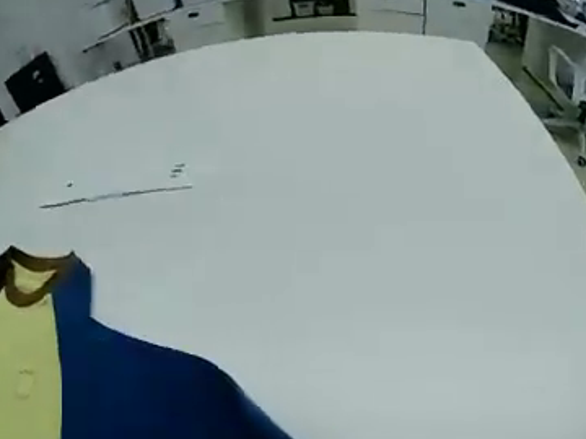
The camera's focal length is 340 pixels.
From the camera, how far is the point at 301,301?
24.7 centimetres
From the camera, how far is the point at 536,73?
231.8 centimetres
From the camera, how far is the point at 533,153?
35.3 centimetres
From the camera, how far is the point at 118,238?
33.4 centimetres
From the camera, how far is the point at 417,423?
17.2 centimetres
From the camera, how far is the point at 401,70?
54.7 centimetres
